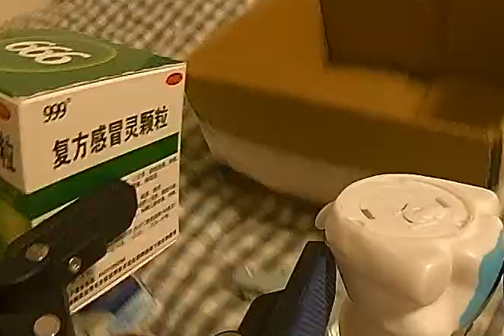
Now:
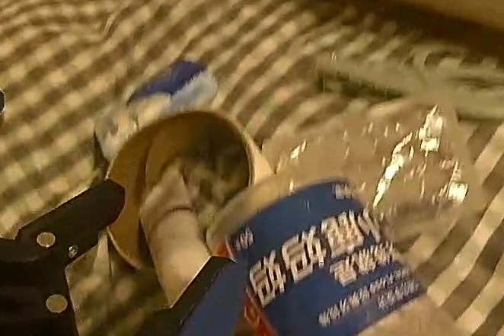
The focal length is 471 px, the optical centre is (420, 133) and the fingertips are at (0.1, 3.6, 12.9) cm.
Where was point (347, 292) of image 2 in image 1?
out of view
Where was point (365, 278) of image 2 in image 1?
out of view
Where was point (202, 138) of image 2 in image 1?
out of view
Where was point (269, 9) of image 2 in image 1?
[197, 207]
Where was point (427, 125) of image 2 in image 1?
out of view
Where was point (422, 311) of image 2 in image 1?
out of view
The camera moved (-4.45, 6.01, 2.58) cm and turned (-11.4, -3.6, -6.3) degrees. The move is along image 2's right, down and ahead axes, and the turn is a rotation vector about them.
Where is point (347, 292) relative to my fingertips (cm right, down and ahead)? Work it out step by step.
In image 1: out of view, so can't triangulate
Depth by eye ≈ 13.3 cm
Right of the camera ≈ -2.2 cm
Down from the camera ≈ 4.7 cm
From the fingertips = (right, down, depth) − fingertips = (-2.2, 4.7, 13.3) − (0.1, 3.6, 12.9) = (-2.3, 1.1, 0.4) cm
Between the fingers? maybe
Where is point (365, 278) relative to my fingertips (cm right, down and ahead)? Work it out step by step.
In image 1: out of view, so can't triangulate
Depth by eye ≈ 13.7 cm
Right of the camera ≈ -1.7 cm
Down from the camera ≈ 4.4 cm
From the fingertips = (right, down, depth) − fingertips = (-1.7, 4.4, 13.7) − (0.1, 3.6, 12.9) = (-1.8, 0.8, 0.8) cm
Between the fingers? maybe
